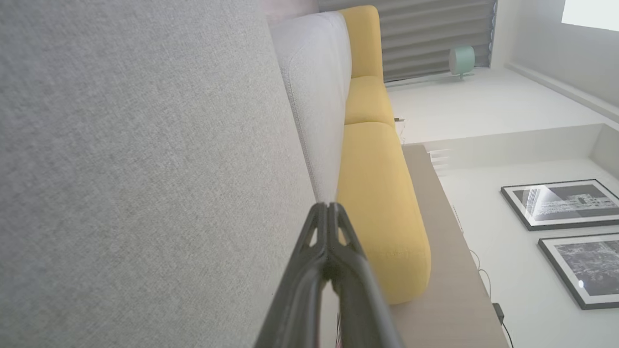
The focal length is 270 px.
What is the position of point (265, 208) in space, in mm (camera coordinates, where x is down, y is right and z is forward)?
(39, -49, 310)

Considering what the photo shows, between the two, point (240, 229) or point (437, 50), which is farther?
point (437, 50)

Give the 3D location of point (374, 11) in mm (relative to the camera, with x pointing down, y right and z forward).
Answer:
(-1631, 658, 2727)

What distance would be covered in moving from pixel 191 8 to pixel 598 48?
3.242 m

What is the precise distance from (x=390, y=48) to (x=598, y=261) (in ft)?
10.715

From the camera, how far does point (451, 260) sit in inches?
44.14

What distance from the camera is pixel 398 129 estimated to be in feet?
7.810

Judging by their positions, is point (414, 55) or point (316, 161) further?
point (414, 55)

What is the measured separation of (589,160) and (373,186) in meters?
1.971

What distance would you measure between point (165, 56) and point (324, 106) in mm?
684

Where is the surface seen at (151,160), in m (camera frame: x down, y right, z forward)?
(-0.008, -0.099, 0.176)

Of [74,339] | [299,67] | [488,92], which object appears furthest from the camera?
[488,92]

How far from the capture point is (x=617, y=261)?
1128 millimetres

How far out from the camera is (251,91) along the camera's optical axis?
31.6cm

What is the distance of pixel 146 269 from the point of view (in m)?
0.167

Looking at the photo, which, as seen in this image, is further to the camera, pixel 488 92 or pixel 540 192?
pixel 488 92

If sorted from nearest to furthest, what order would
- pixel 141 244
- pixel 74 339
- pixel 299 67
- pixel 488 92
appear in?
pixel 74 339
pixel 141 244
pixel 299 67
pixel 488 92

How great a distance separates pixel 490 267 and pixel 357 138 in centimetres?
99.8

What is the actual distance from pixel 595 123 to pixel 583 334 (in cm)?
165.4

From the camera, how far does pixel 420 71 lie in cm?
370.9

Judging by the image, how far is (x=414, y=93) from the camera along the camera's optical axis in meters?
3.163

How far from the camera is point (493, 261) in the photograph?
1328 mm

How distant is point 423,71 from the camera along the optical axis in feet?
12.147
